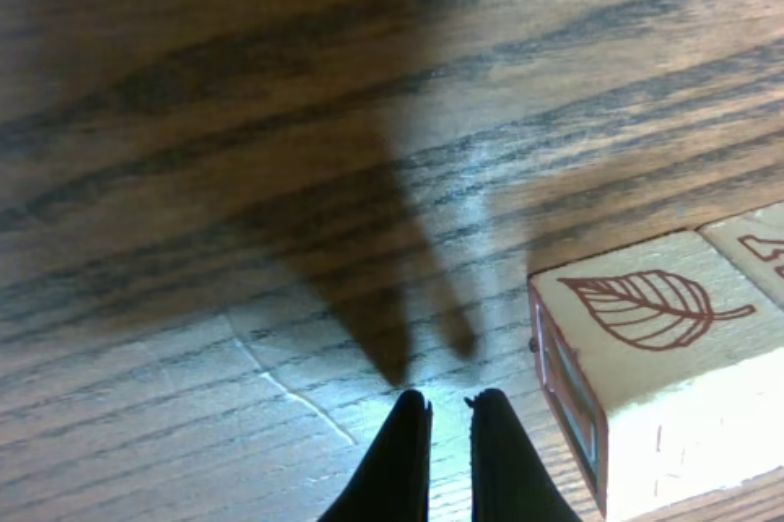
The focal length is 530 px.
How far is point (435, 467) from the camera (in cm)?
11.5
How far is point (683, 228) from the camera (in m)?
0.092
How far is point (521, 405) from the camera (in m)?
0.110
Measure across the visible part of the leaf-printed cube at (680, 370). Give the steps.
Actual span ~ 4.0 cm
Endpoints: (641, 244), (717, 488)
Span in the image = sqrt((717 - 641)**2 + (488 - 244)**2) = 256 px
